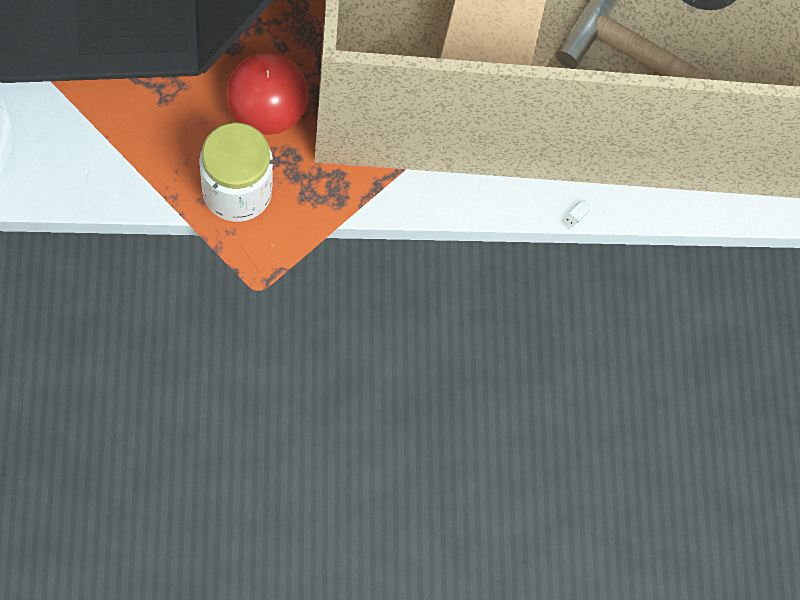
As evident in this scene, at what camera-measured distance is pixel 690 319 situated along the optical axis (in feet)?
7.415

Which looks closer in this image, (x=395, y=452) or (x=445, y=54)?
(x=445, y=54)

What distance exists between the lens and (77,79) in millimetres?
1598

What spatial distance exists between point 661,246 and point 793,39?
643mm

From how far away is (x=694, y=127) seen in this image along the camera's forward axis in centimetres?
148.1

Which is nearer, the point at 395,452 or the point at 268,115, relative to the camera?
the point at 268,115

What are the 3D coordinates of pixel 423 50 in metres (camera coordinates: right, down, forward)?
(0.025, -0.262, 1.644)

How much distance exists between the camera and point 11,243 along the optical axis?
2212mm

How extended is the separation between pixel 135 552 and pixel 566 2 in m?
0.937

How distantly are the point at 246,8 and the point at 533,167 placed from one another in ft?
1.074

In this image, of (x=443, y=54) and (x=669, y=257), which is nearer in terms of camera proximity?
(x=443, y=54)

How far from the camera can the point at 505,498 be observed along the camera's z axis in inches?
84.66

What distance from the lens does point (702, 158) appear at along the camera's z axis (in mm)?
1545

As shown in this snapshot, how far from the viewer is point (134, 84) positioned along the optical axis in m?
1.606

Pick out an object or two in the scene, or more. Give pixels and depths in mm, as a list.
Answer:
- USB stick (576, 214): 1590 mm

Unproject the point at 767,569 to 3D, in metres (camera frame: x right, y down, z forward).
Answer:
(0.505, 0.370, 2.148)

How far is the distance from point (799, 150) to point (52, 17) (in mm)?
765

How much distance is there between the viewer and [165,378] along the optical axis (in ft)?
7.106
